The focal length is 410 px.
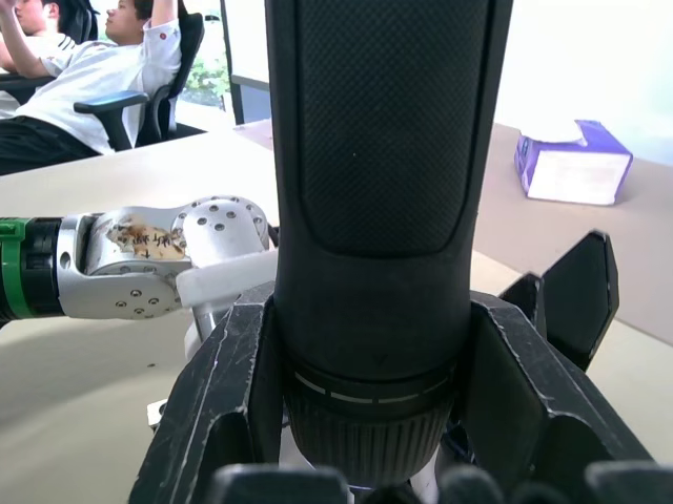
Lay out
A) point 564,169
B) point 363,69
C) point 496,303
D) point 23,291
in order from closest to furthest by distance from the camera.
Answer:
point 363,69 < point 496,303 < point 23,291 < point 564,169

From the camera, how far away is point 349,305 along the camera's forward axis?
0.067m

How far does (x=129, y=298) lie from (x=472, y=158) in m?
0.213

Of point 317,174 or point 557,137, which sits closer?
point 317,174

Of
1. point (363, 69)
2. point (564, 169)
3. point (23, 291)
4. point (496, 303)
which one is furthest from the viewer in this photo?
point (564, 169)

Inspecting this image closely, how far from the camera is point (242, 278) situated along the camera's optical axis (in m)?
0.153

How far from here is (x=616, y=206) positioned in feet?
1.535

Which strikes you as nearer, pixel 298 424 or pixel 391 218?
pixel 391 218

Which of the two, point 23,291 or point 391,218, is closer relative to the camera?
point 391,218

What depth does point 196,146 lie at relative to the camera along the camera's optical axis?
643mm

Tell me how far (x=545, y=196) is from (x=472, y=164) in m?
0.462

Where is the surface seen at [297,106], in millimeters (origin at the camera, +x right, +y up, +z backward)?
(-5, 20, -58)

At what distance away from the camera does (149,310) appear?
234 mm

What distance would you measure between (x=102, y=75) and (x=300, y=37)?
1.811 m

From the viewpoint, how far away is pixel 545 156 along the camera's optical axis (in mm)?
436

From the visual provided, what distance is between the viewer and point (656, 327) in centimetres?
29.8

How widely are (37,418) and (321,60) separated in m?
0.282

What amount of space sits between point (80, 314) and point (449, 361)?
0.716 feet

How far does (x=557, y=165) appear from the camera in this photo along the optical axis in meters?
0.438

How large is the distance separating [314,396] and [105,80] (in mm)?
1798

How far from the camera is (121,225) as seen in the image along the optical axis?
22.8 centimetres

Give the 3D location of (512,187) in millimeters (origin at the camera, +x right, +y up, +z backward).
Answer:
(224, 77, -514)

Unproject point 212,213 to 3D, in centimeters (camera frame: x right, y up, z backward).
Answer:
(-6.9, 2.0, -23.4)
